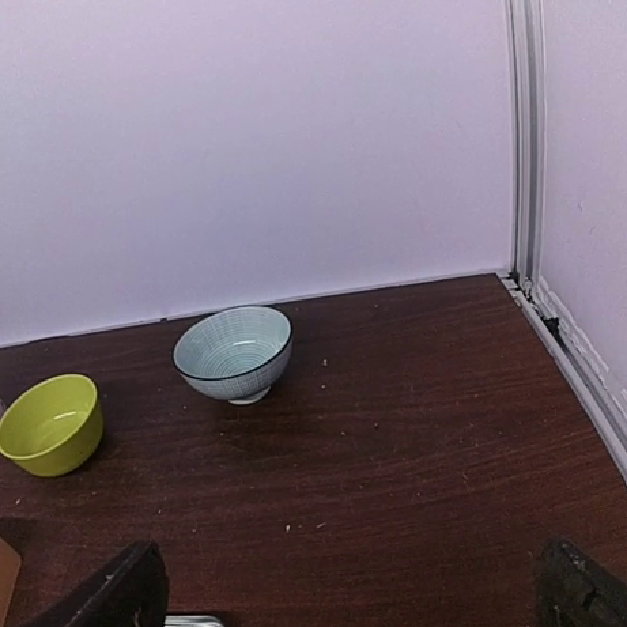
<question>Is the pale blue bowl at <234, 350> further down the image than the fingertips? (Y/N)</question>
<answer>N.</answer>
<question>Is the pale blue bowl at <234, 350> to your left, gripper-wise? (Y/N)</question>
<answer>Y.</answer>
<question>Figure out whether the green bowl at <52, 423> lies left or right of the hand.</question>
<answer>Left for the green bowl at <52, 423>.</answer>
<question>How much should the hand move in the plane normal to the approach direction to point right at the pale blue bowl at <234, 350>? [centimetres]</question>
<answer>Go 10.7 centimetres to the left and 11.6 centimetres down.</answer>
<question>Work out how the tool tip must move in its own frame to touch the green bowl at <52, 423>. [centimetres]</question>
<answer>In the end effector's own frame, reaching the green bowl at <52, 423> takes a move of 29.6 centimetres to the left, 16.7 centimetres down and 26.3 centimetres forward.</answer>
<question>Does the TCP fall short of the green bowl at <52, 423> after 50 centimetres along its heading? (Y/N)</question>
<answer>N.</answer>
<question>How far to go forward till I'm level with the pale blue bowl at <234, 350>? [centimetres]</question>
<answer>Something like 33.6 centimetres.</answer>
